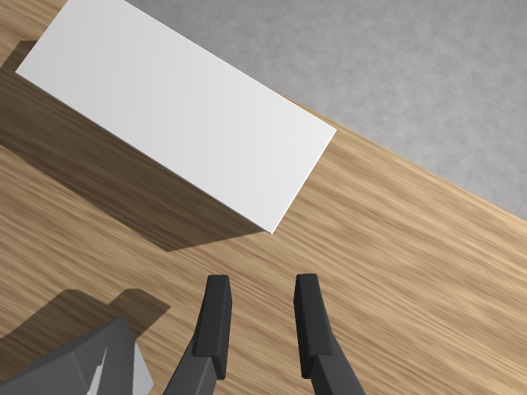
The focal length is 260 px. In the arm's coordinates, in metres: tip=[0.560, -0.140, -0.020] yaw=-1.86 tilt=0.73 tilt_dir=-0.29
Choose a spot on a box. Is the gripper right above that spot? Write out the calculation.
Box: pixel (178, 106)
Spot straight below the gripper: (262, 262)
Gap right in the picture ≈ -0.049 m
Gap up in the picture ≈ 0.102 m
Picture right, in the arm's axes = (cos(yaw), sin(yaw)) = (cos(-1.86), sin(-1.86)) = (-0.285, -0.958)
Picture up, in the arm's axes = (-sin(yaw), cos(yaw)) = (0.958, -0.285)
Move = gap right × picture right + gap up × picture up = -0.049 × (-0.285, -0.958) + 0.102 × (0.958, -0.285) = (0.112, 0.018) m
New position = tip + move = (0.560, -0.140) + (0.112, 0.018) = (0.672, -0.122) m
Distance to move = √(0.112² + 0.018²) = 0.113 m
Lined up (within 0.02 m)? 0.113 ≥ 0.02, so no
